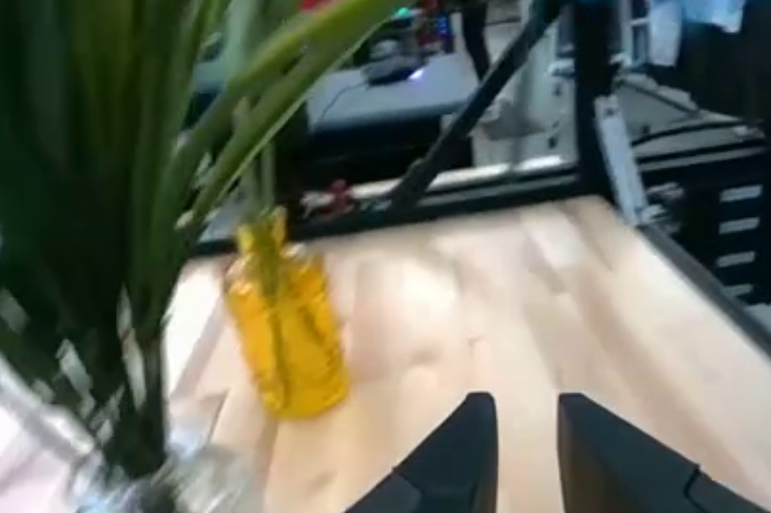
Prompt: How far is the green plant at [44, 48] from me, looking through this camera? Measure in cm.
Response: 10.0 cm.

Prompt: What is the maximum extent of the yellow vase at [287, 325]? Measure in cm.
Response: 12.8 cm.

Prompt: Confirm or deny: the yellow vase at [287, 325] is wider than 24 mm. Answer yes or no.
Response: Yes.

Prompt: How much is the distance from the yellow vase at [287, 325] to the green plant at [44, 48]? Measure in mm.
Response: 289 mm.

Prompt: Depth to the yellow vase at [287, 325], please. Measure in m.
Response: 0.382 m.

